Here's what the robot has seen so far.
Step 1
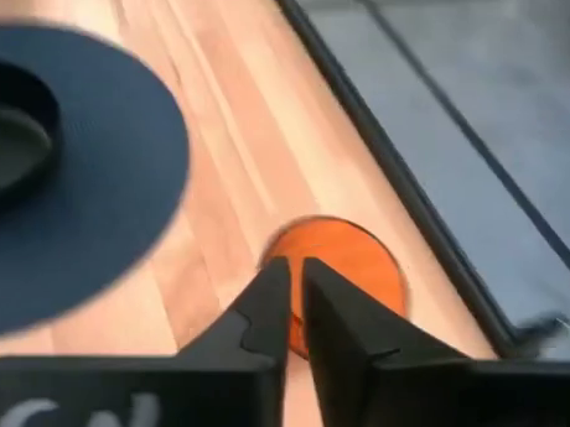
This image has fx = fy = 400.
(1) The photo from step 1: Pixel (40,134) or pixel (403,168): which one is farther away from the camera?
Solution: Of the two, pixel (40,134) and pixel (403,168), the farther is pixel (403,168).
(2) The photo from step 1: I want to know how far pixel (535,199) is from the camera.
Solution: The depth of pixel (535,199) is 73.3 inches.
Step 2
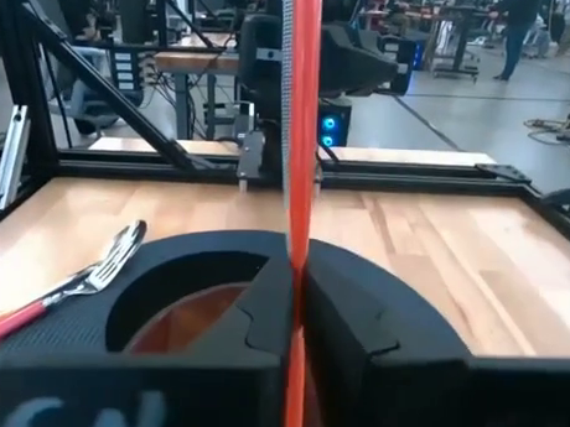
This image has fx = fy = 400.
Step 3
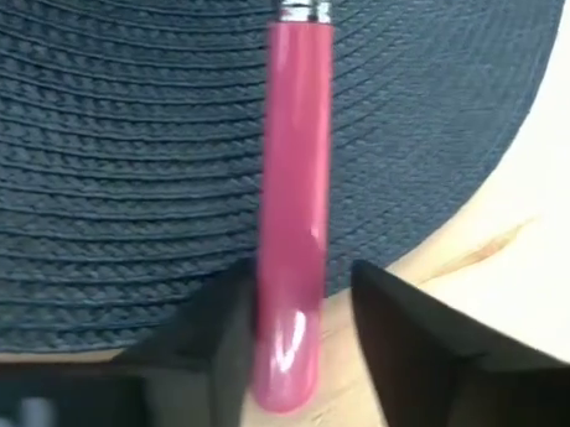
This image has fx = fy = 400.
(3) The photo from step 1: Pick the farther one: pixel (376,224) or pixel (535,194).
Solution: Of pixel (376,224) and pixel (535,194), the more distant from the viewpoint is pixel (535,194).
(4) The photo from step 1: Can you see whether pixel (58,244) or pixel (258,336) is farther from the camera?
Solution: Between pixel (58,244) and pixel (258,336), the greater distance from the camera belongs to pixel (58,244).
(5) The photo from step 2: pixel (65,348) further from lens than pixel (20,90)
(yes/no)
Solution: no
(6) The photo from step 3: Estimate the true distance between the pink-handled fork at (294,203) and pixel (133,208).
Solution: The vector from the pink-handled fork at (294,203) to pixel (133,208) has a length of 1.5 inches.
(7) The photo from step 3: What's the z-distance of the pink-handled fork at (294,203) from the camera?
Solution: Along the camera's viewing axis, the pink-handled fork at (294,203) is 3.7 inches out.
